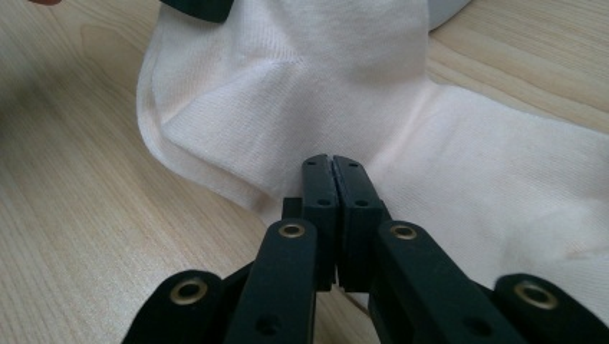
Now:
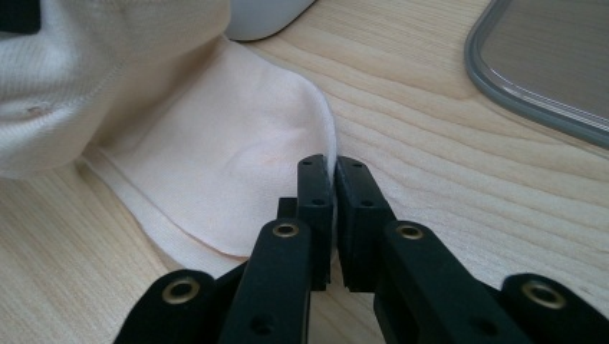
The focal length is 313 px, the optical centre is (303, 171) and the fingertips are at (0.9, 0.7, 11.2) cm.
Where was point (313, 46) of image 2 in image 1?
[473, 51]
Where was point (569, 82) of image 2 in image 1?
out of view
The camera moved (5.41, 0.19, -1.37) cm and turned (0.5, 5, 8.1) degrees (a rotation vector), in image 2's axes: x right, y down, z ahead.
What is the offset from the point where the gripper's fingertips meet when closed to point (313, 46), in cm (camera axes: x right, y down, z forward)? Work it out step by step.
Match in image 1: (473, 51)
Lens distortion: small
Without the rotation = (473, 51) rotated by (-0.5, -5, -8.1) degrees = (421, 39)
Shift in x = 421 - 313 = 108 px
Pixels from centre = 421 - 303 = 118 px
Depth = (focal length · move right - pixels from centre · move ahead) / shift = (313 · 5.41 - 118 · (-1.37)) / 108 = (1693.33 - (-161.66)) / 108 = 1854.99 / 108 = 17.2 cm
Right of the camera = (x - centre x) · depth / focal length = (313 - 303) · 17.2 / 313 = 0.5 cm
Down from the camera = (y - centre y) · depth / focal length = (46 - 171) · 17.2 / 313 = -6.9 cm
Offset = (right, down, depth) - fingertips = (0.5, -6.9, 17.2) - (0.9, 0.7, 11.2) = (-0.4, -7.6, 6.0) cm
Would the fingertips close on that exact spot? no
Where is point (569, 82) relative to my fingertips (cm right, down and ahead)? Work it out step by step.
Match in image 1: out of view, so can't triangulate
Estimated depth ≈ 13.8 cm
Right of the camera = (x - centre x) · depth / focal length = (569 - 303) · 13.8 / 313 = 11.7 cm
Down from the camera = (y - centre y) · depth / focal length = (82 - 171) · 13.8 / 313 = -3.9 cm
Offset = (right, down, depth) - fingertips = (11.7, -3.9, 13.8) - (0.9, 0.7, 11.2) = (10.8, -4.6, 2.6) cm
Would the fingertips close on that exact spot? no
